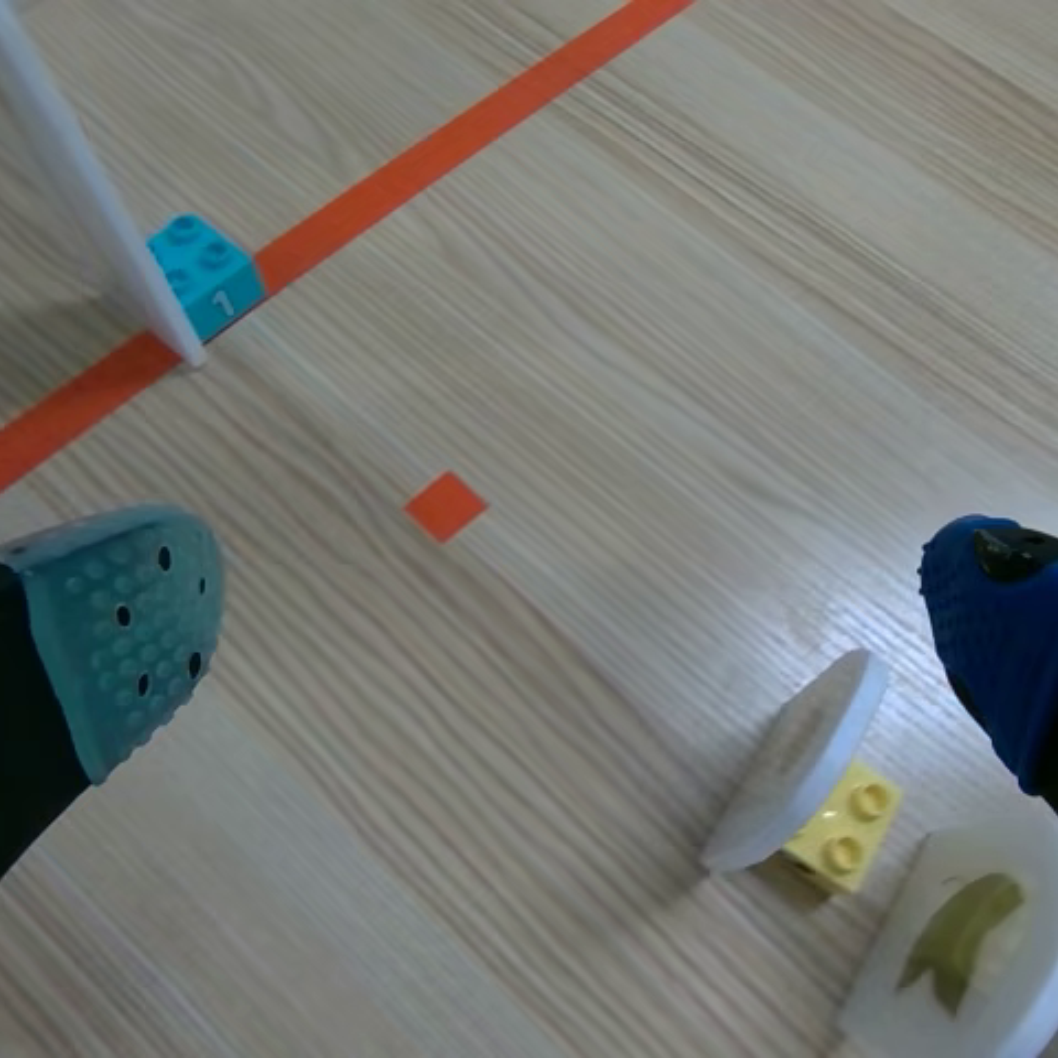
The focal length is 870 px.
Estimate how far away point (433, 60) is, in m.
0.365
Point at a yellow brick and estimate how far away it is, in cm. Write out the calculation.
Position in the image: (838, 843)
Edges: (812, 878), (890, 782)
Apparent size = sqrt((890 - 812)^2 + (878 - 782)^2) = 124 px
Real size: about 3.3 cm
Distance from the camera = focal length * real size / apparent size = 870 * 3.3 / 124 = 23.2 cm
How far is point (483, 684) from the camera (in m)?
0.260
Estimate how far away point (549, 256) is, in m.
0.327
